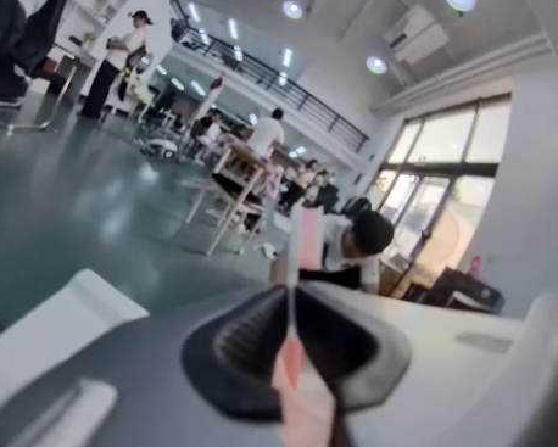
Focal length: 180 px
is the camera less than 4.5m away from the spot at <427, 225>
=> Yes.
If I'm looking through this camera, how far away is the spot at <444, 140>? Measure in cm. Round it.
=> ~287cm.
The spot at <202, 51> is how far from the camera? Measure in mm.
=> ~4155mm.
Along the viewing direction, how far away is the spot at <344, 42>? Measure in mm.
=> ~3947mm.
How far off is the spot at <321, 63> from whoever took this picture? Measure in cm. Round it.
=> ~437cm.
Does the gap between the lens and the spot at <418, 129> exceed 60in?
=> Yes.
